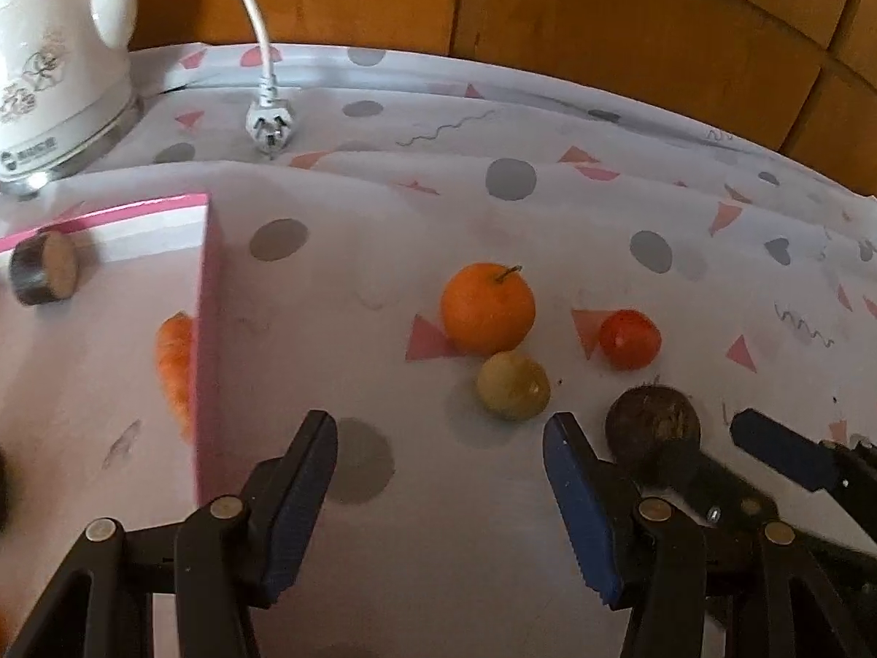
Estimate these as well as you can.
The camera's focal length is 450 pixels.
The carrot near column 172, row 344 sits 14.4 centimetres from the camera.
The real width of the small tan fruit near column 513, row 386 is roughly 2.8 centimetres.
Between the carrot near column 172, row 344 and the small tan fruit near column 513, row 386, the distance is 12.6 centimetres.
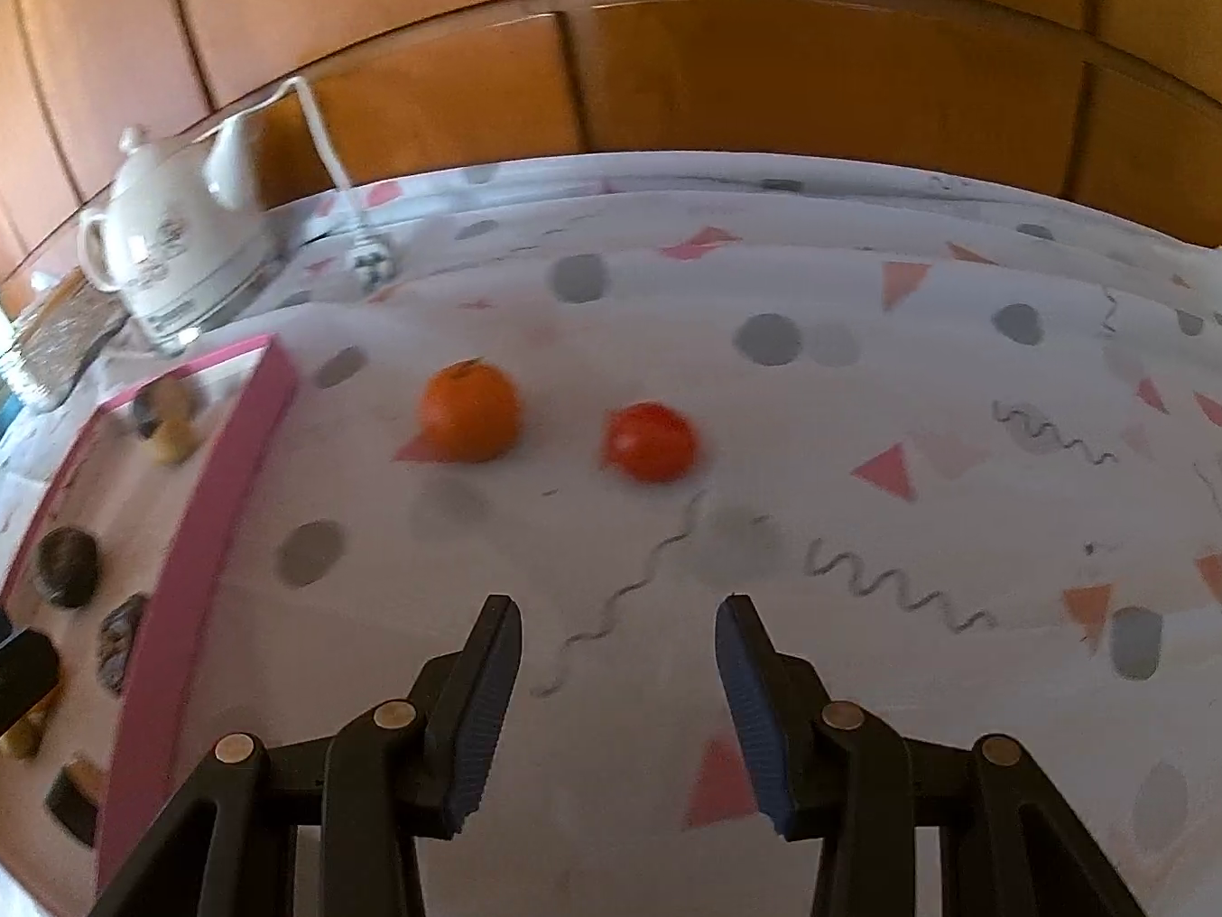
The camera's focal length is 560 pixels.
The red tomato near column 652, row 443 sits 18.4 centimetres from the camera.
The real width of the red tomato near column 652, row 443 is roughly 3.1 centimetres.
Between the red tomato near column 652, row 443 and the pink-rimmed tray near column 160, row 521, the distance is 24.2 centimetres.
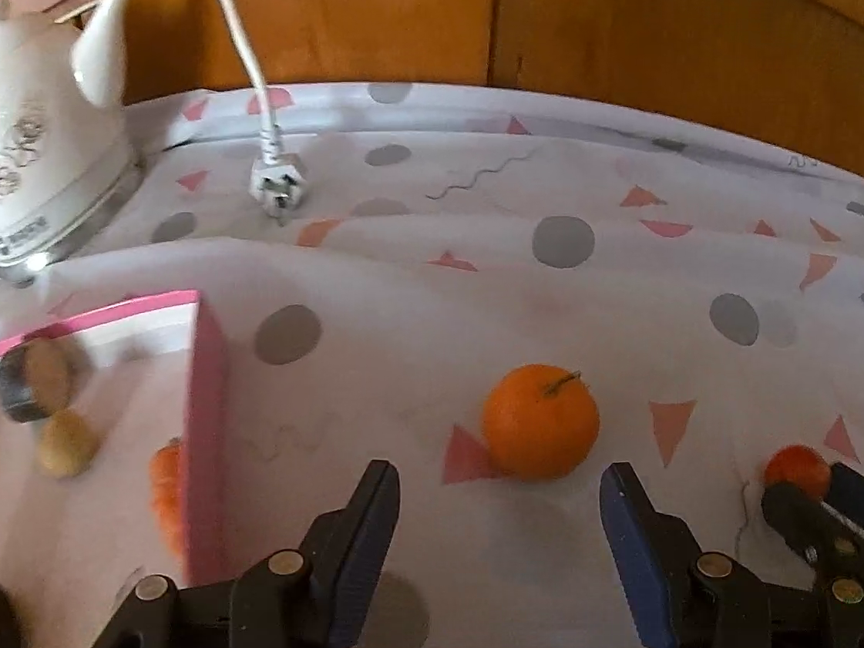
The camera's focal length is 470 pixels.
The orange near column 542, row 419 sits 14.0 centimetres from the camera.
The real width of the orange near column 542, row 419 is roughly 3.7 centimetres.
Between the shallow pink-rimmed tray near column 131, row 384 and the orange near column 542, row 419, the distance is 16.8 centimetres.
